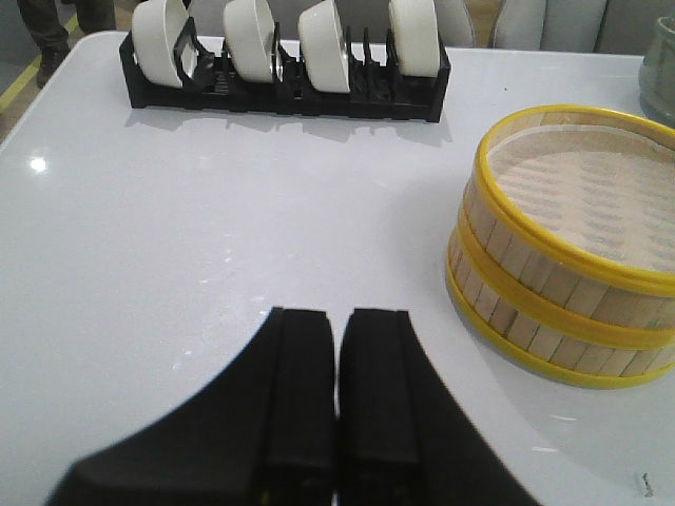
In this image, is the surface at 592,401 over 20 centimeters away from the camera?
Yes
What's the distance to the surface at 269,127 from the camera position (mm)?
658 millimeters
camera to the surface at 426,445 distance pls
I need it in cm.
7.5 centimeters
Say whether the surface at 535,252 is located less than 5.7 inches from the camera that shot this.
No
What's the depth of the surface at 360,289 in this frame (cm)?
47.5 centimeters
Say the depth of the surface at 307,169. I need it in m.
0.601 meters
